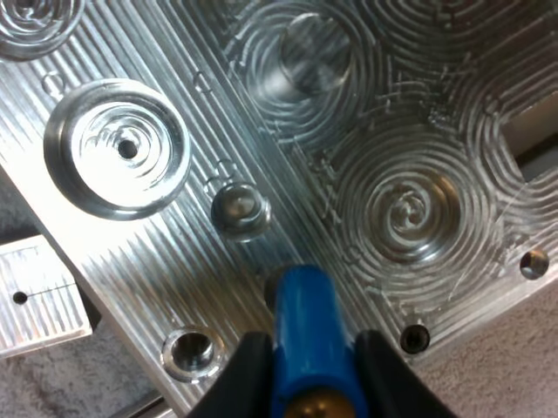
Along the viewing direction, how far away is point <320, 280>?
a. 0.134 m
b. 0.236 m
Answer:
a
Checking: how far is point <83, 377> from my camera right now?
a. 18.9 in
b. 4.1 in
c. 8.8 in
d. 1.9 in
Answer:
c
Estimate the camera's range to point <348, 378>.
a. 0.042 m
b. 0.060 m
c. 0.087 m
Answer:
c
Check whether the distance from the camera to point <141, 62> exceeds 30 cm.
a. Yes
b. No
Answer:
b
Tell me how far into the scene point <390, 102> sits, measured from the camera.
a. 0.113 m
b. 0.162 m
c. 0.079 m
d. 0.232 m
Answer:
b
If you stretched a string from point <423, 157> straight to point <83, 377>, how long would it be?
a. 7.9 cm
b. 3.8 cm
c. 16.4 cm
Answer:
c
